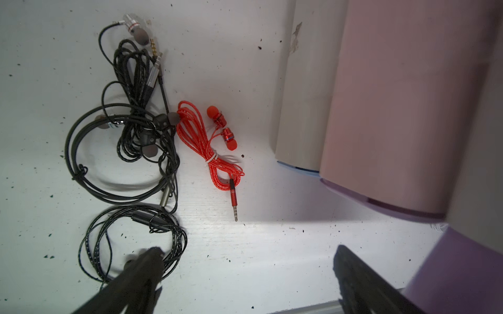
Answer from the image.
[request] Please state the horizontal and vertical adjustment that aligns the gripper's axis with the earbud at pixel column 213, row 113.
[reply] 3.6 centimeters to the left / 4.1 centimeters up
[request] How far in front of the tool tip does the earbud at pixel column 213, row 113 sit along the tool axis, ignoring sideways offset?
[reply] 12.0 centimeters
